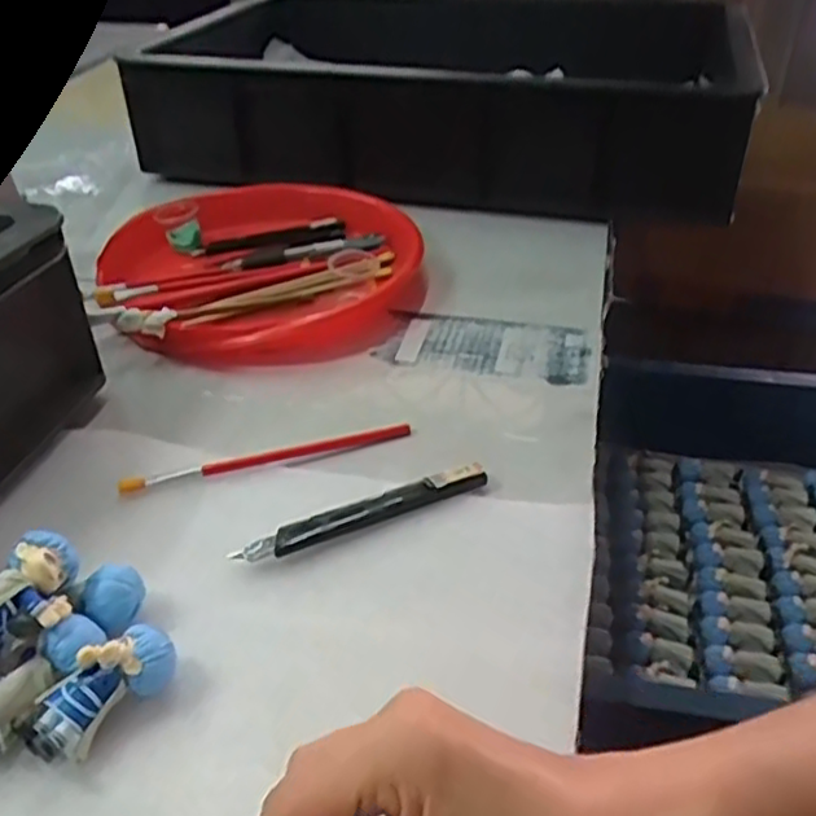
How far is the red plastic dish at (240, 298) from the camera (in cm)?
63.5
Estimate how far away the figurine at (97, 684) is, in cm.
31.9
